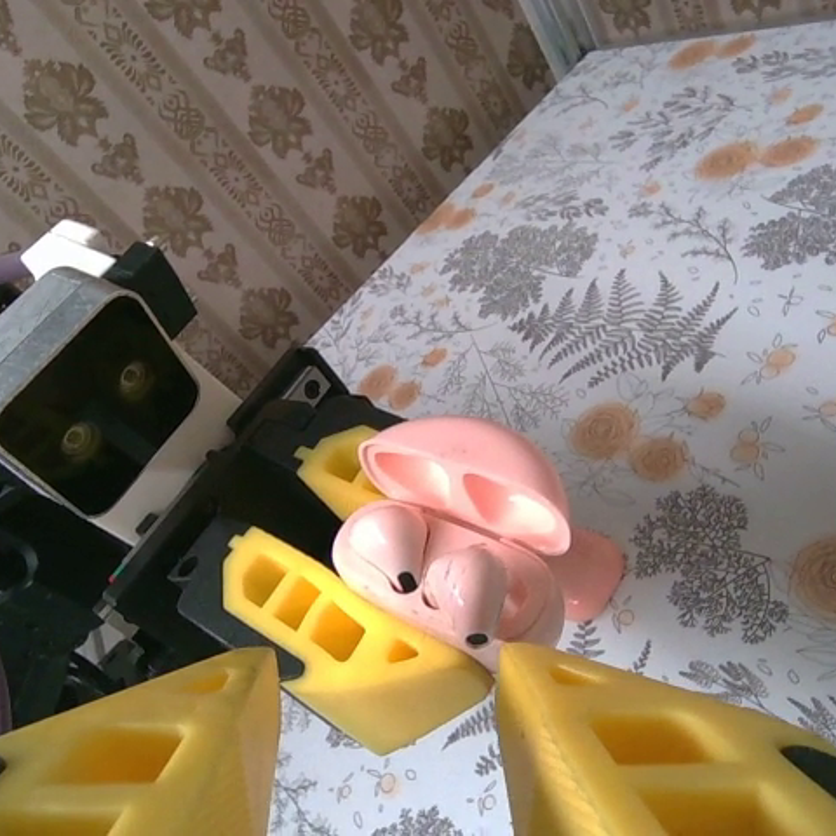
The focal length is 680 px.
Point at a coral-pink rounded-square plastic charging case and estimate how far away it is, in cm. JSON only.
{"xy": [472, 478], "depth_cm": 13.0}
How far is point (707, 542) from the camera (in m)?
0.320
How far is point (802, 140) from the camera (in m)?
0.451
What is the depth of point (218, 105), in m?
0.640
